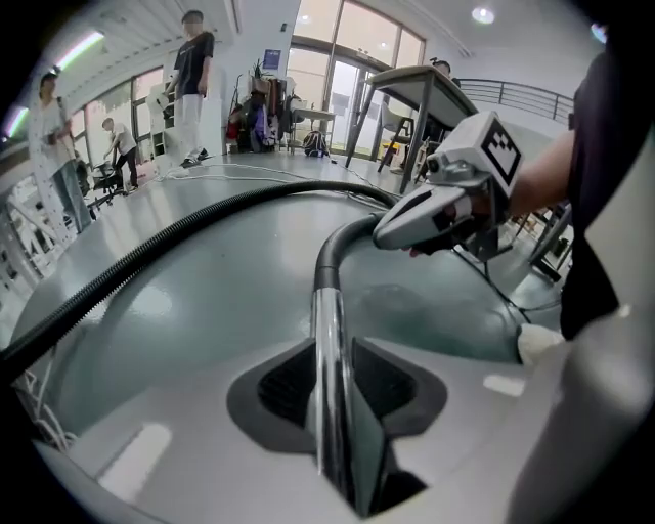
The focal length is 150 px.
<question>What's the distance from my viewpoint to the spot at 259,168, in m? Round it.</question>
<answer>0.85 metres.</answer>
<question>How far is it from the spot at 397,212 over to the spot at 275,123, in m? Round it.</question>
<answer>3.59 metres.</answer>
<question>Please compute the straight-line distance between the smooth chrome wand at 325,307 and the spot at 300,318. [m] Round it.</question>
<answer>0.04 metres.</answer>
